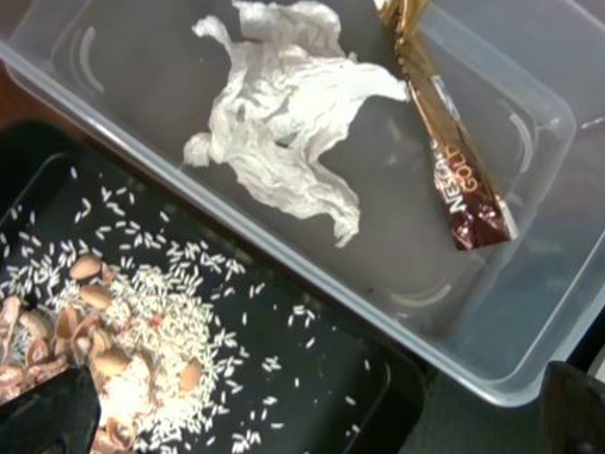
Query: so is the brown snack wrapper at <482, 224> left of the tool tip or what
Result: no
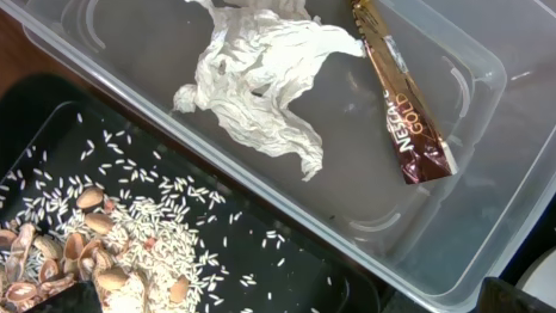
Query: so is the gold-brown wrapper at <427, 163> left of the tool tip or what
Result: no
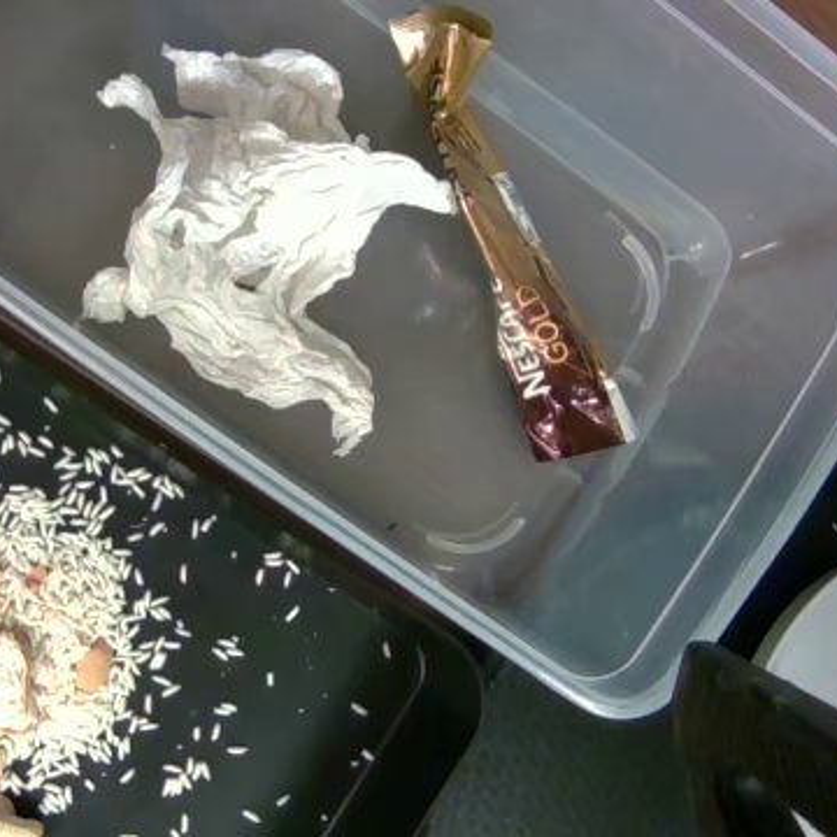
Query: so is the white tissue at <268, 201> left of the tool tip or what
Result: yes
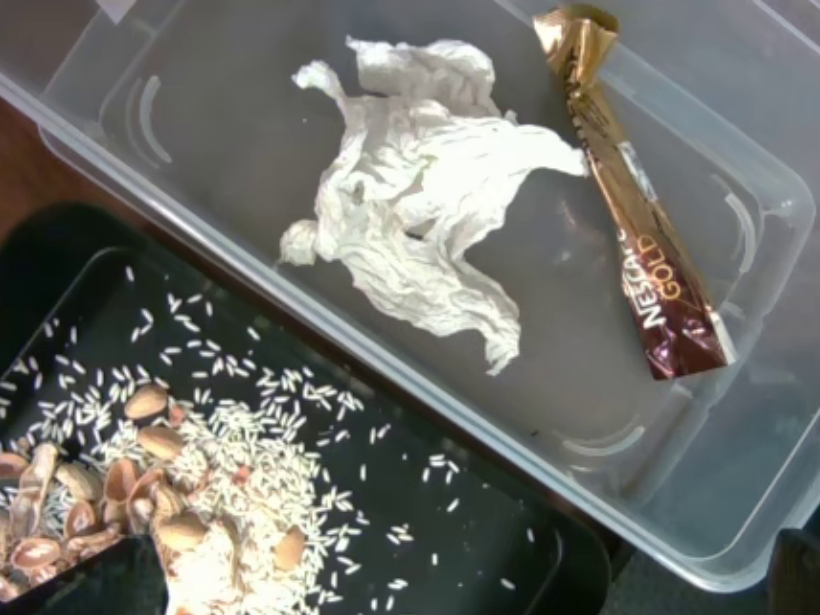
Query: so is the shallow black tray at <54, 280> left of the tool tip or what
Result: yes
